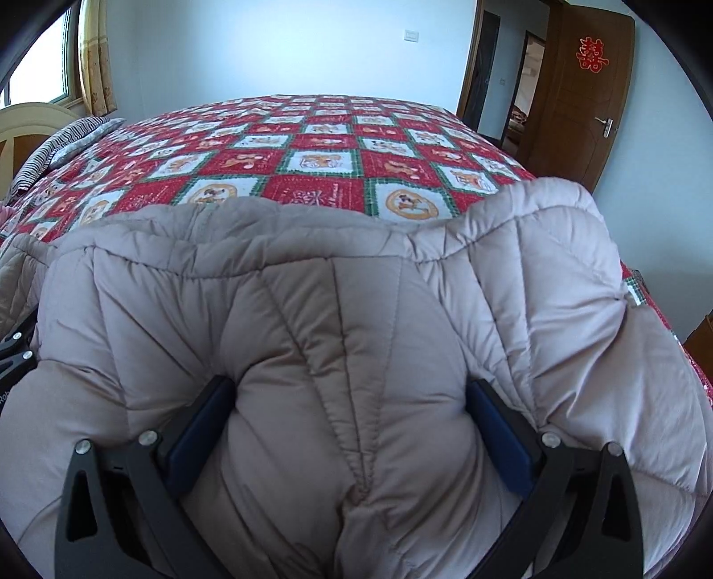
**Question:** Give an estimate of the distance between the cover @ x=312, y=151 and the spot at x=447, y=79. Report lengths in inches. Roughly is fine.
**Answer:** 75 inches.

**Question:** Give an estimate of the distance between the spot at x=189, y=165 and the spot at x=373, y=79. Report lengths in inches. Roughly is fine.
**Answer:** 71 inches.

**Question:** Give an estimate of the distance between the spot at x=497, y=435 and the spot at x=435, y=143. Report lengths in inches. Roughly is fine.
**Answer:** 19 inches.

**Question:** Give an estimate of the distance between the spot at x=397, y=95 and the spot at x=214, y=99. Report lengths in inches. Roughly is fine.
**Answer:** 52 inches.

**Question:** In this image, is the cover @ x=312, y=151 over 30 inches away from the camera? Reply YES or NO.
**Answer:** NO.

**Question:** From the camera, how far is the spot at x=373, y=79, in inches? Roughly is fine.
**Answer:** 55 inches.

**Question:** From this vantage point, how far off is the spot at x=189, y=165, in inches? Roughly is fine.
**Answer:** 11 inches.

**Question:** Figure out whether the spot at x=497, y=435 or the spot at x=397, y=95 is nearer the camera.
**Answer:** The spot at x=497, y=435.

